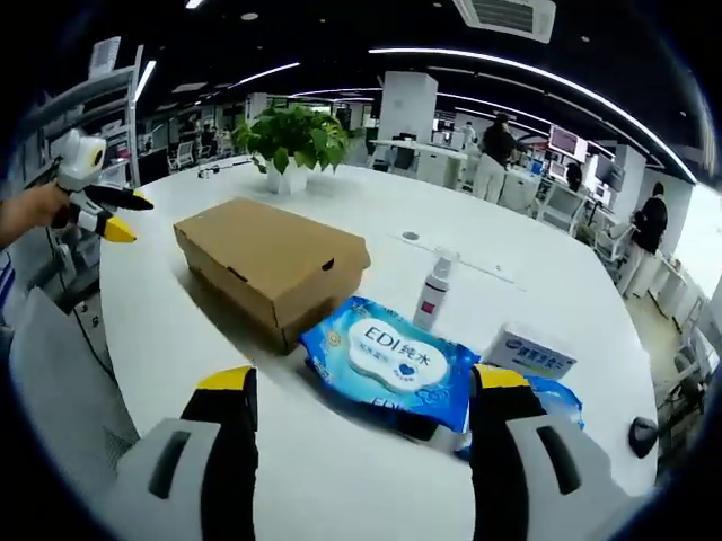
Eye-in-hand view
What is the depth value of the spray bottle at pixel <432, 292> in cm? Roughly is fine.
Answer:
approx. 25 centimeters
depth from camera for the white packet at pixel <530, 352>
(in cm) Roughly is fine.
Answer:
approx. 21 centimeters
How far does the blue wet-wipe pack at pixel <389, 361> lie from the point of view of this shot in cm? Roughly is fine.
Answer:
approx. 21 centimeters
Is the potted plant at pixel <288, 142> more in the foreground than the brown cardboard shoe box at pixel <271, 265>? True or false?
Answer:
false
